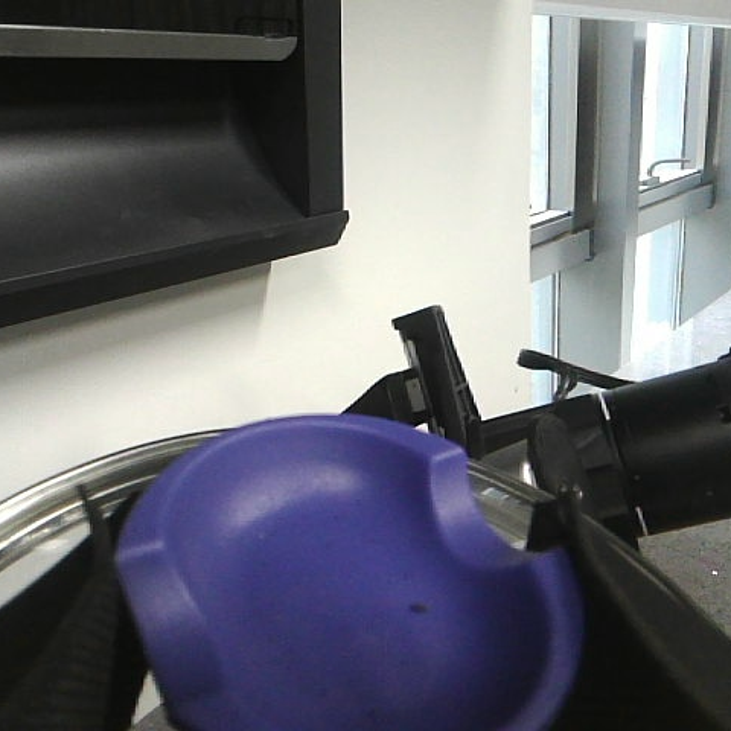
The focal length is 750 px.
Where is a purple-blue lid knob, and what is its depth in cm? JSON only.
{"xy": [317, 579], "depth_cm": 9.5}
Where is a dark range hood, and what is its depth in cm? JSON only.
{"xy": [67, 156], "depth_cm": 40.2}
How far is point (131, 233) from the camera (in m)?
0.408
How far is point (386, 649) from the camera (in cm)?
9.0
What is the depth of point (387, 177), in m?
0.634
